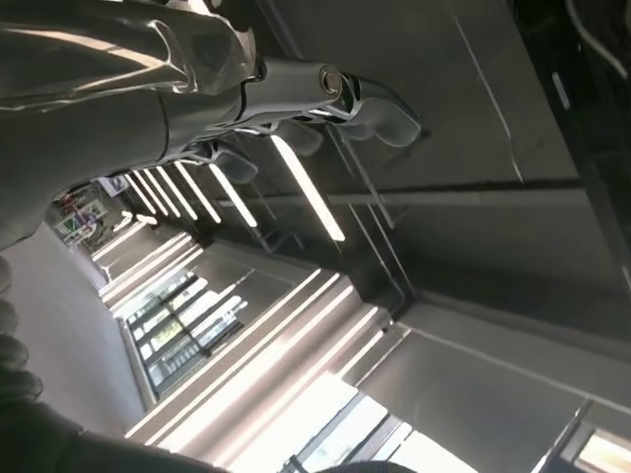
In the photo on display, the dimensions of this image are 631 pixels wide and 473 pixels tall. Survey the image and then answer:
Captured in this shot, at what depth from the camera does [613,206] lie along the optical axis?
73.7 centimetres

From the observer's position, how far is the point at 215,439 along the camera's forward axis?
122.70 inches

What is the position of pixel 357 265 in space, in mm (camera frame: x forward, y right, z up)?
(3463, 338, -236)

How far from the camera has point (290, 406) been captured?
3.235 meters

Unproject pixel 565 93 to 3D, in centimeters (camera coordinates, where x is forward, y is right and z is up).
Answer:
(67.8, 39.6, 22.7)

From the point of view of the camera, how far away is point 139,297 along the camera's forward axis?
4.958 metres

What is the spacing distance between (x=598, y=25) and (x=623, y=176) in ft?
0.791

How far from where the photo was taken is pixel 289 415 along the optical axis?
10.539 ft

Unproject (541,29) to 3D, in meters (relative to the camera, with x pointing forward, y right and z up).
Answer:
(0.640, 0.338, 0.311)

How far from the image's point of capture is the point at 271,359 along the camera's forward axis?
3284 mm

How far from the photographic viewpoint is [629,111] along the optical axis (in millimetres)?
693

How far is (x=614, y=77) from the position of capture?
0.665m

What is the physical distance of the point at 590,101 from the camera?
663 mm
